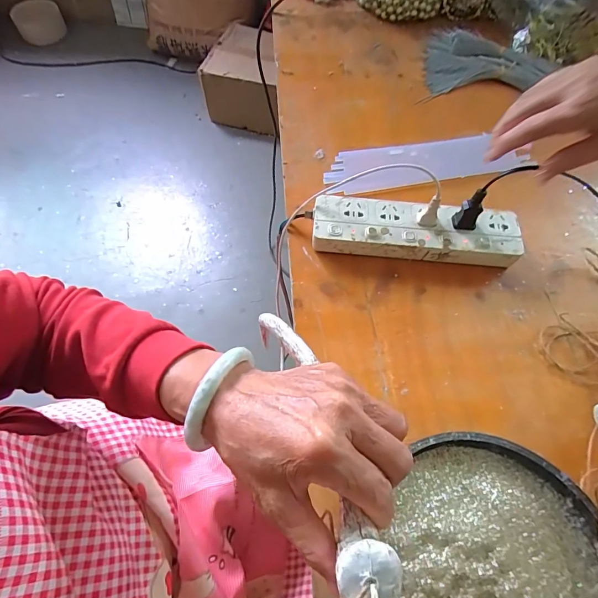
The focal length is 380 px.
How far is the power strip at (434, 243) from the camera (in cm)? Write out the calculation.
Edges: (313, 222), (522, 241)
Physical size ≈ 26.2 cm
Size in pixels = √((522 - 313)² + (241 - 222)²) = 210 px
Depth = focal length × physical size / size in pixels = 380 × 26.2 / 210 = 47.4 cm
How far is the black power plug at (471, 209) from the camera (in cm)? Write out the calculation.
Edges: (485, 189), (454, 228)
Physical size ≈ 5.9 cm
Size in pixels = √((485 - 454)² + (228 - 189)²) = 50 px
Depth = focal length × physical size / size in pixels = 380 × 5.9 / 50 = 44.8 cm
